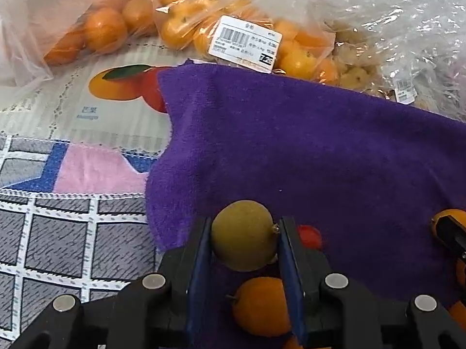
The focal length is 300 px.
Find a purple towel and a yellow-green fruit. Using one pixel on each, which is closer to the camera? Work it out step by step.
Purple towel: pixel (363, 168), depth: about 21.8 cm
Yellow-green fruit: pixel (244, 238), depth: about 10.4 cm
Comparison: 10.4 < 21.8
Closer: yellow-green fruit
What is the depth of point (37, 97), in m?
0.189
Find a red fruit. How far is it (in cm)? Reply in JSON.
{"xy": [149, 87], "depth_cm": 22.1}
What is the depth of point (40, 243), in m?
0.135
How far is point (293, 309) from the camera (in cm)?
7.7
